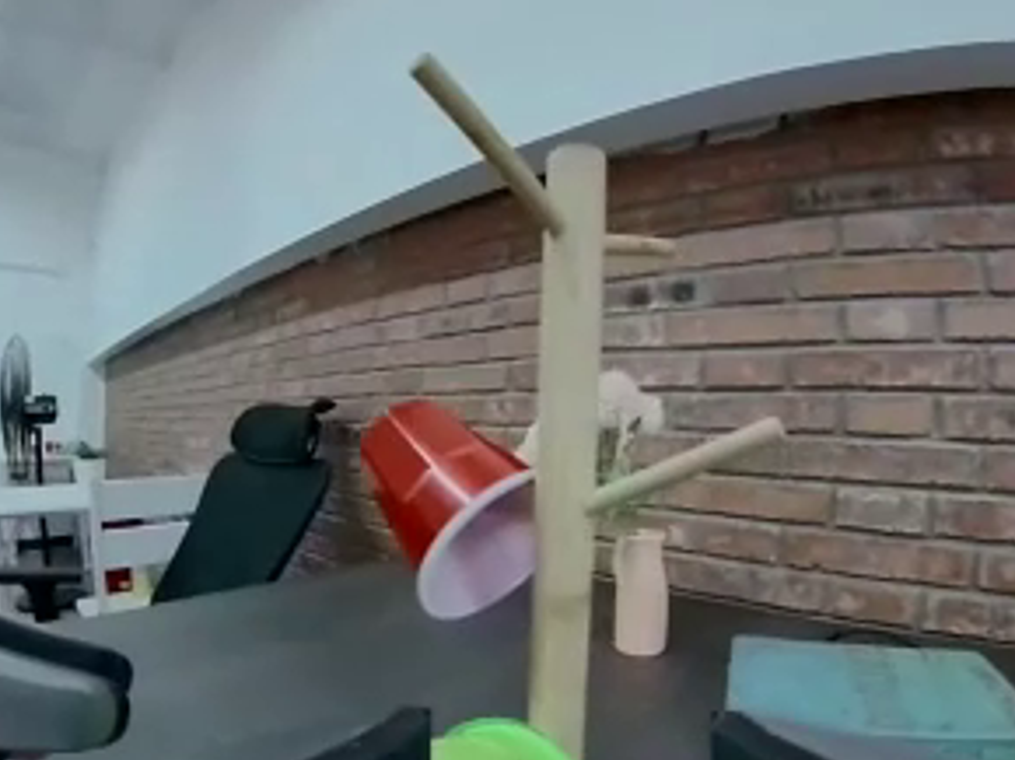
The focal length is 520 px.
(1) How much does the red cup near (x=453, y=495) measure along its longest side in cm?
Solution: 9.3
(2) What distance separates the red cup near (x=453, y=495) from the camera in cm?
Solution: 18.0
